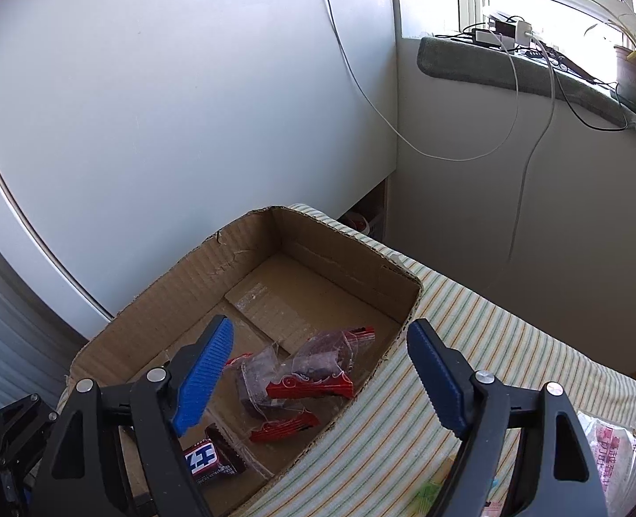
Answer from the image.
What distance is the surface at (285, 160) from the camera at?
A) 0.349 meters B) 0.644 meters
A
what is distance of the surface at (526, 268) to the camera
A) 0.467 meters B) 0.254 meters C) 0.138 meters D) 0.858 meters
A
What is the Euclidean distance between the surface at (285, 160) and the surface at (494, 152)?
A) 0.188 meters B) 0.094 meters C) 0.376 meters
C
What depth would a depth sensor at the camera report for the surface at (494, 152)?
A) 1.371 meters B) 0.737 meters C) 2.551 meters D) 0.396 meters
D
Let me know the depth of the surface at (171, 85).
A) 0.086 meters B) 0.190 meters C) 0.128 meters D) 0.283 meters
B
I'd like the distance from the camera to the surface at (150, 206).
A) 0.726 meters B) 0.343 meters C) 0.236 meters D) 0.499 meters
C
Could you tell me how far apart the surface at (526, 268) and the surface at (106, 167) really are?
A) 0.716 meters B) 0.347 meters
A
Please tell me the depth of the surface at (106, 167) as seen from the camera.
A) 0.336 meters B) 0.180 meters
B
